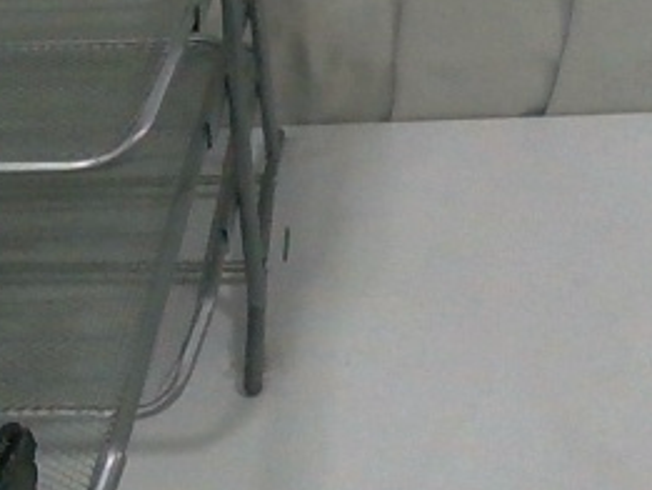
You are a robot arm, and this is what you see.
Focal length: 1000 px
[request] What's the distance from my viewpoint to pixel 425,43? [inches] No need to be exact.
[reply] 28
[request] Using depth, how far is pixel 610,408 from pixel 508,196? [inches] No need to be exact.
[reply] 8
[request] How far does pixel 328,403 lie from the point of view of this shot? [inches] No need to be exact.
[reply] 20
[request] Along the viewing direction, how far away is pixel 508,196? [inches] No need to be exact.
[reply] 26
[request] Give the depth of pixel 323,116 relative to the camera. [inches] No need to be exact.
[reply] 29
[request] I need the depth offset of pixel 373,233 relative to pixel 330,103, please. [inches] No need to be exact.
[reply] -5
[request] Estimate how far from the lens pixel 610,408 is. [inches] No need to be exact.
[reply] 19
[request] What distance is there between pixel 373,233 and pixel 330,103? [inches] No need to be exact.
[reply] 6
